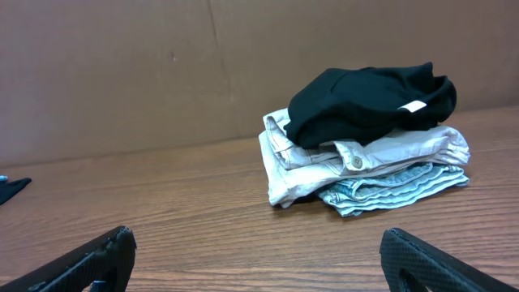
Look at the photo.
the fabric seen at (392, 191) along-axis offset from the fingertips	8.9 inches.
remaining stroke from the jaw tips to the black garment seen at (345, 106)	9.8 inches.
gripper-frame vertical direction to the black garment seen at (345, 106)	Down.
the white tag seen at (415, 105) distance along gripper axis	9.7 inches.
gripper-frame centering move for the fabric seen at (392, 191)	7.1 inches right, then 5.2 inches down.
